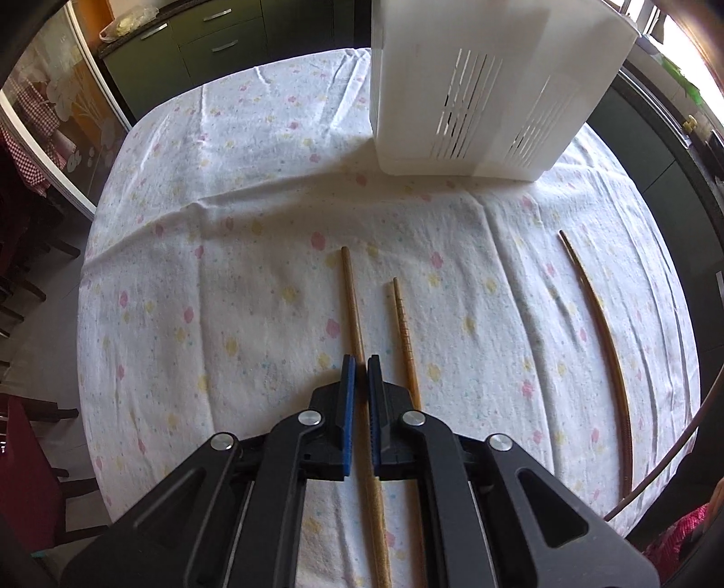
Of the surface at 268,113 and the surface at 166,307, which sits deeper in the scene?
surface at 268,113

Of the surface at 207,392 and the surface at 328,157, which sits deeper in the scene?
surface at 328,157

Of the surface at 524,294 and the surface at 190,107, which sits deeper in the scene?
surface at 190,107

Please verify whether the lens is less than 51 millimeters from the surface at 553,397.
No.

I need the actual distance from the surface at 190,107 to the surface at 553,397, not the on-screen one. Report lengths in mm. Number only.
410

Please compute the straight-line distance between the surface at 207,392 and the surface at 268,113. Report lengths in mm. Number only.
223

